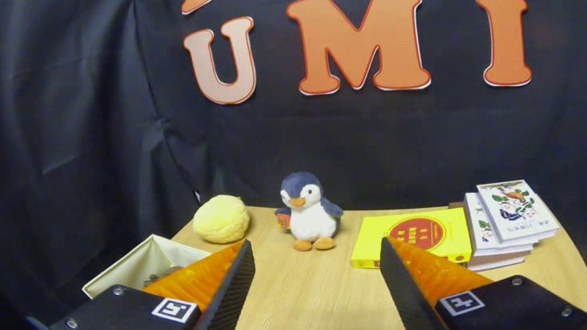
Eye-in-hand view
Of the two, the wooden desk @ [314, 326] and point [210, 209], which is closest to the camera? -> The wooden desk @ [314, 326].
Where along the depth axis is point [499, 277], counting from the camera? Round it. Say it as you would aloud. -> Thirty-six centimetres.
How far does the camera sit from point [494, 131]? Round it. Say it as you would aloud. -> Fifty-six centimetres.
